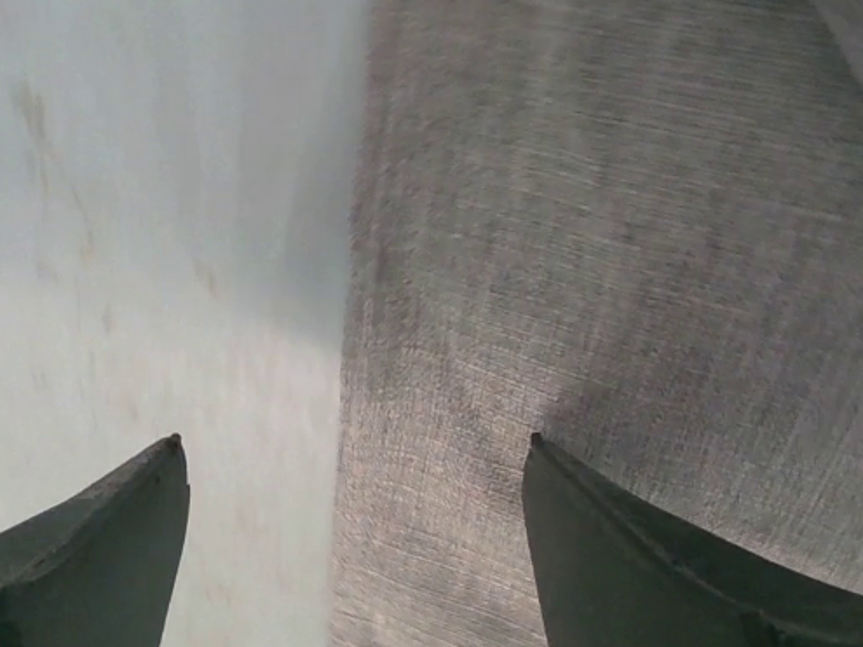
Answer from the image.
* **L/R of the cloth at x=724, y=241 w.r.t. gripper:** Right.
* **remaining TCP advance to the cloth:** 0.9 centimeters.
